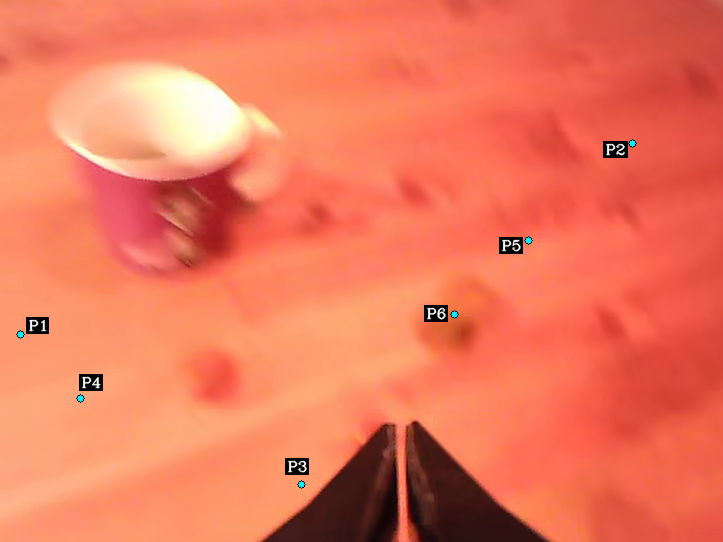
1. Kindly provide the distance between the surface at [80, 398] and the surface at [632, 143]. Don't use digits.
forty-two centimetres
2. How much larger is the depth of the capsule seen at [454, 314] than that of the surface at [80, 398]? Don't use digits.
six centimetres
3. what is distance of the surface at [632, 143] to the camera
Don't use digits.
fifty centimetres
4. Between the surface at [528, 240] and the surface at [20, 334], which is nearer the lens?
the surface at [20, 334]
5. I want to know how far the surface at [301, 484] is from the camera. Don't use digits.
twenty-nine centimetres
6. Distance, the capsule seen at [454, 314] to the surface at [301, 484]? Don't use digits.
thirteen centimetres
